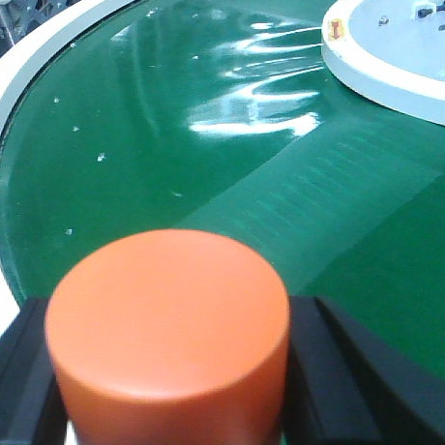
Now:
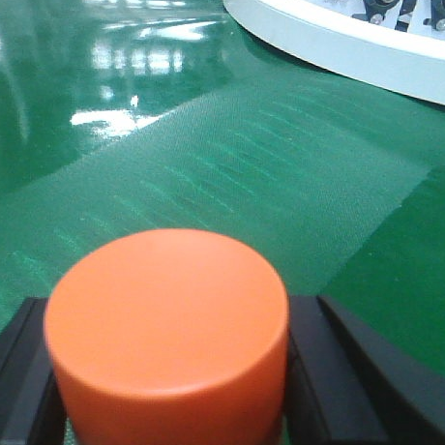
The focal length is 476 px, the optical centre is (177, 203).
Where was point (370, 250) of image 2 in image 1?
[386, 222]
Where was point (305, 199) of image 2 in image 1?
[357, 198]
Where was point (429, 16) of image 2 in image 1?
out of view
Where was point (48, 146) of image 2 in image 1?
[223, 175]
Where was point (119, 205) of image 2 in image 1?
[261, 205]
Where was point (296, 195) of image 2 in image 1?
[353, 196]
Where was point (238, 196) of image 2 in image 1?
[321, 198]
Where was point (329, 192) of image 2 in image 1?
[372, 193]
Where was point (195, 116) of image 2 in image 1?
[300, 150]
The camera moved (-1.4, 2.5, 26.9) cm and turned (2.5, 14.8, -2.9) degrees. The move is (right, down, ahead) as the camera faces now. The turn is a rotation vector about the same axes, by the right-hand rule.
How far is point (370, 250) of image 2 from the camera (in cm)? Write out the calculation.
Match in image 1: (386, 222)
Lens distortion: small
Without the rotation = (386, 222) rotated by (-2.5, -14.8, 2.9) degrees = (250, 248)
Parallax in x = 250 - 370 = -120 px
Pixels from centre = 250 - 177 = 73 px
Depth = (focal length · move right - pixels from centre · move ahead) / parallax = (476 · (-1.4) - 73 · 26.9) / (-120) = (-666.4 - 1963.7) / (-120) = -2630.1 / (-120) = 21.9 cm
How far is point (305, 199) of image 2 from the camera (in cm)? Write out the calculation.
Match in image 1: (357, 198)
Lens distortion: small
Without the rotation = (357, 198) rotated by (-2.5, -14.8, 2.9) degrees = (226, 224)
Parallax in x = 226 - 305 = -79 px
Pixels from centre = 226 - 177 = 49 px
Depth = (focal length · move right - pixels from centre · move ahead) / parallax = (476 · (-1.4) - 49 · 26.9) / (-79) = (-666.4 - 1318.1) / (-79) = -1984.5 / (-79) = 25.1 cm
